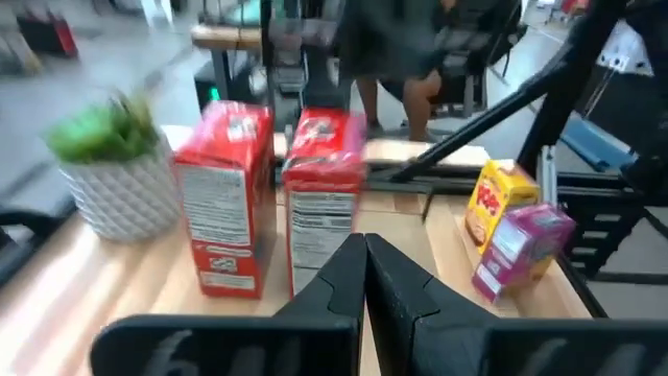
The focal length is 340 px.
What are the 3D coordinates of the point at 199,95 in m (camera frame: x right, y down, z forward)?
(-0.862, -0.601, 2.128)

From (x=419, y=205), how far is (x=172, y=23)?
569.8 cm

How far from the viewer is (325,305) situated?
0.061 metres

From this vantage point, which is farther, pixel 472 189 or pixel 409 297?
pixel 472 189

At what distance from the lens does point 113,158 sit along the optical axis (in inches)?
16.85

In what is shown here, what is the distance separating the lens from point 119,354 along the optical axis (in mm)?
36

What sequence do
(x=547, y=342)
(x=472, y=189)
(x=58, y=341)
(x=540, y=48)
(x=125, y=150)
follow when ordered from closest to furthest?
1. (x=547, y=342)
2. (x=58, y=341)
3. (x=125, y=150)
4. (x=472, y=189)
5. (x=540, y=48)

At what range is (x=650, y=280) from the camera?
1.571 metres

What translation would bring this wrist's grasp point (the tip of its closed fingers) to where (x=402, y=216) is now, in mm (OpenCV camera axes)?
(56, 7, 227)

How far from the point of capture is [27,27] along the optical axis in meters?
3.637

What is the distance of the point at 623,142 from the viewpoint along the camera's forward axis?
252.0 cm

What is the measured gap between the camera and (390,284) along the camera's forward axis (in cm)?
7.2

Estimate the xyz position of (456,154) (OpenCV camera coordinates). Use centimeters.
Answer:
(25.9, -7.9, 72.6)

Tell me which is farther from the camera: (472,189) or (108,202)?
(472,189)

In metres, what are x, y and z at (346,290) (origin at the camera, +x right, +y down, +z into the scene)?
(0.002, 0.020, 0.067)

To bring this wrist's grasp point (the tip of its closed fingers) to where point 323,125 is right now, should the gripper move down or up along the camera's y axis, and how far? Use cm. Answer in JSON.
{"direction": "up", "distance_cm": 5.9}

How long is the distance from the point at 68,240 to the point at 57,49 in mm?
4562

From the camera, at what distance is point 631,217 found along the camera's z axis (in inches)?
24.68

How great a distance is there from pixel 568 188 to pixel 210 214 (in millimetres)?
665

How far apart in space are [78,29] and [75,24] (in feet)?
0.870

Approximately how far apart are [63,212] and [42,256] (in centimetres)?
7.0

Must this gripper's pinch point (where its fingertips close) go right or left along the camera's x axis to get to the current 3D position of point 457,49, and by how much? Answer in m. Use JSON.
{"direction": "right", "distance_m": 0.091}

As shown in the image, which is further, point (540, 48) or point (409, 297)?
point (540, 48)

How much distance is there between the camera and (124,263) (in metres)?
0.454

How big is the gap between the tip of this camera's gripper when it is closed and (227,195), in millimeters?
105

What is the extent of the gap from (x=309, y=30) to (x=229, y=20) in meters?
1.766

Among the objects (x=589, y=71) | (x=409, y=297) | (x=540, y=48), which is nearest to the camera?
(x=409, y=297)
